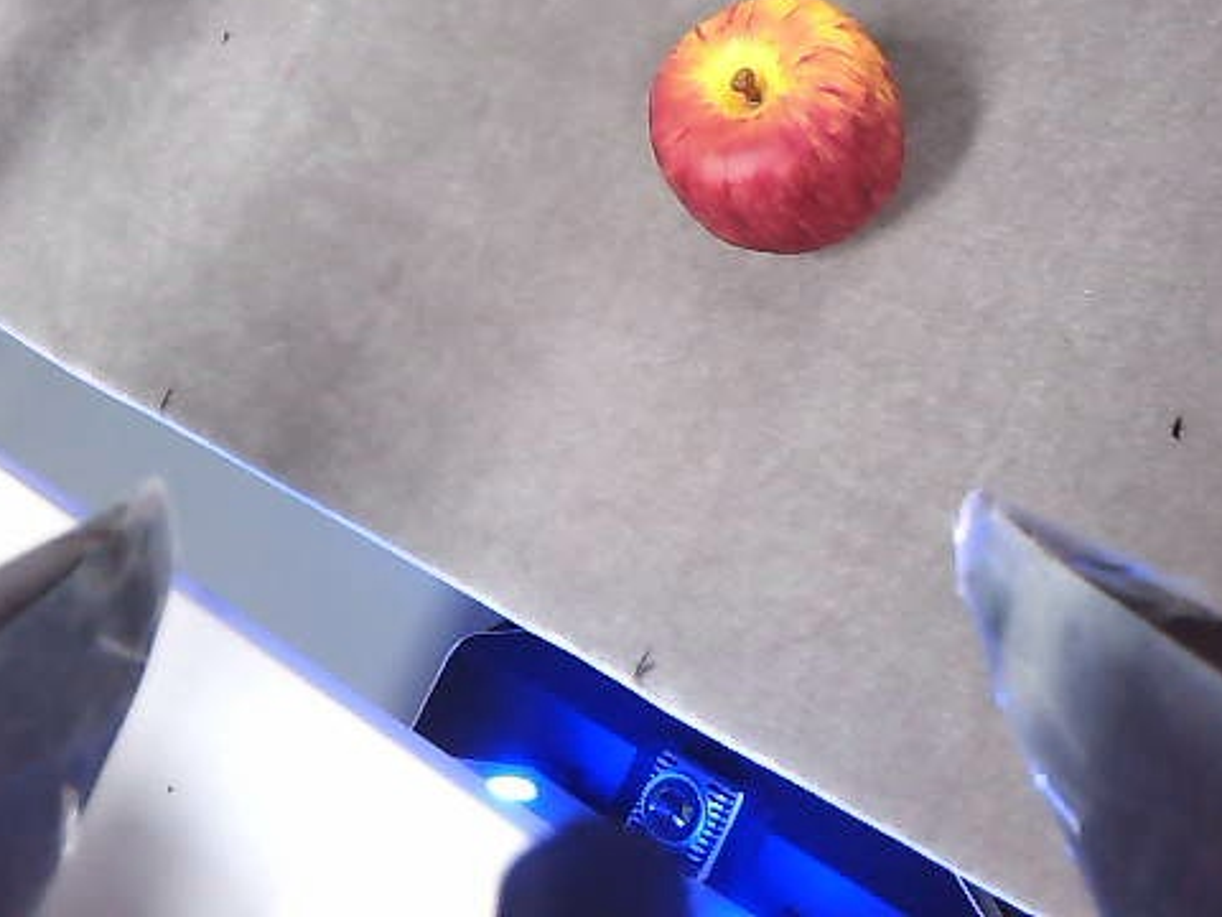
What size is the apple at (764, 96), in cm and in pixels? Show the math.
Real size ≈ 7.5 cm
Edges: (721, 10), (836, 240)
Size in pixels = √((836 − 721)² + (240 − 10)²) = 257 px
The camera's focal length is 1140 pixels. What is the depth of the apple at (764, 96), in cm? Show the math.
Distance from the camera = focal length × real size / size in pixels = 1140 × 7.5 / 257 = 33.3 cm
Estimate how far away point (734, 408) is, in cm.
35.9
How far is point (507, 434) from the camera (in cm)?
38.7
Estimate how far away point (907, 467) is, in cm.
33.3
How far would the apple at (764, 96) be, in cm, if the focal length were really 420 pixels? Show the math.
Distance from the camera = focal length × real size / size in pixels = 420 × 7.5 / 257 = 12.3 cm
